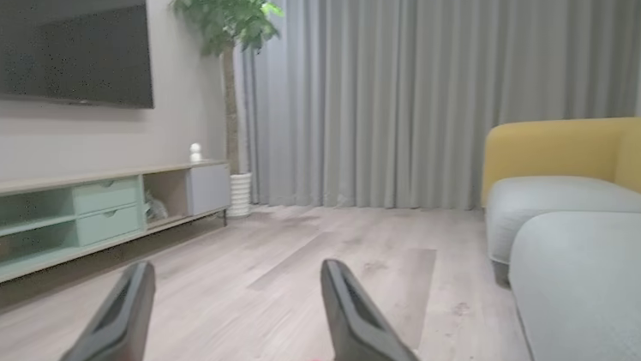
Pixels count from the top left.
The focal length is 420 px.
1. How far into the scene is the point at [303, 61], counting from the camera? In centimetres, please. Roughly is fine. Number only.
404
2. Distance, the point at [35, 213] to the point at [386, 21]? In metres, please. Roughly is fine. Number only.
3.11
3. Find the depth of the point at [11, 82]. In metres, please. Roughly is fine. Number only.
1.72
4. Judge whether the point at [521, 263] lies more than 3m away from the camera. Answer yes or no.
No.
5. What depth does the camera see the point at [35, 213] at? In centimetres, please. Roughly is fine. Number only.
180
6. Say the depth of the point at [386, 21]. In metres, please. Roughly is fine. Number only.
3.82
